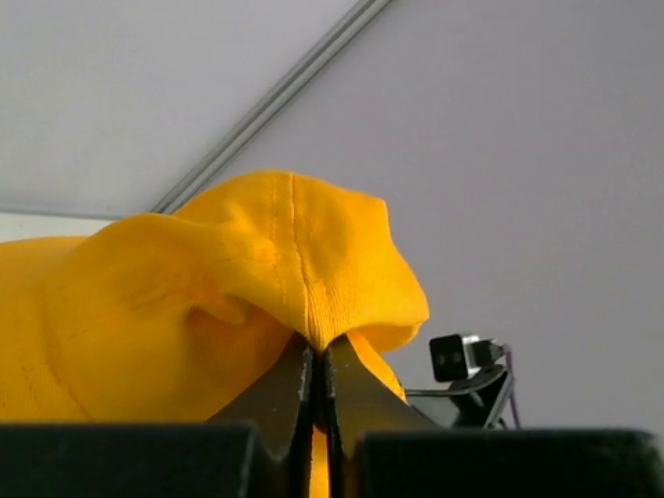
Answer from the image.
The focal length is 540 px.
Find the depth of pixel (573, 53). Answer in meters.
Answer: about 0.750 m
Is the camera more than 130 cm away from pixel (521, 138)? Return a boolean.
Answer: false
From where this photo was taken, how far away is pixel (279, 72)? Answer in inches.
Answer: about 35.3 in
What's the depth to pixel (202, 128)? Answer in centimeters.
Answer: about 90.8 cm
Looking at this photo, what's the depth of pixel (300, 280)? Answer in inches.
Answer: about 5.1 in
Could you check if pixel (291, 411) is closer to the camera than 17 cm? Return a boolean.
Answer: true
